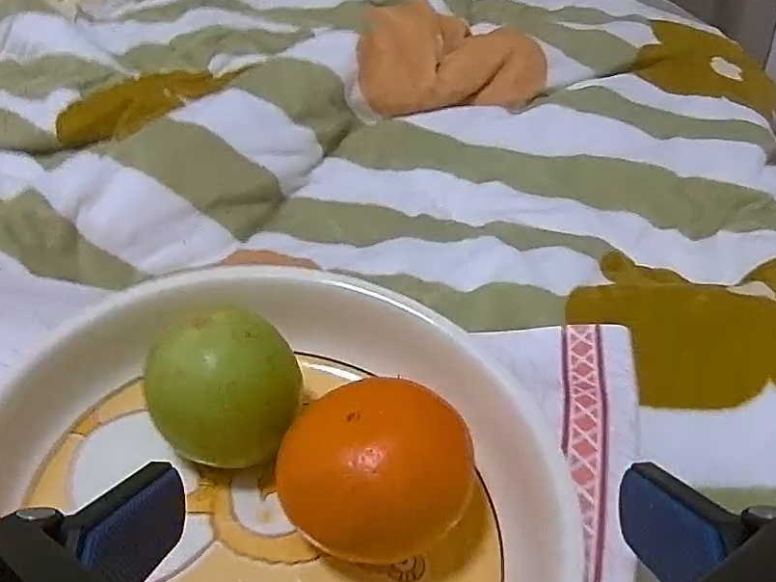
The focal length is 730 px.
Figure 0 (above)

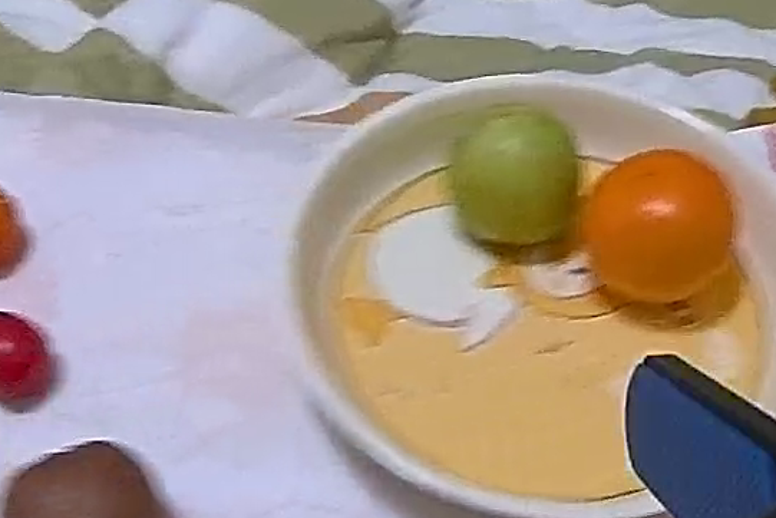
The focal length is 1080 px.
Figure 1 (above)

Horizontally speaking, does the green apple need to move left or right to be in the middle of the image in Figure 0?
right
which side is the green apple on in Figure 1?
right
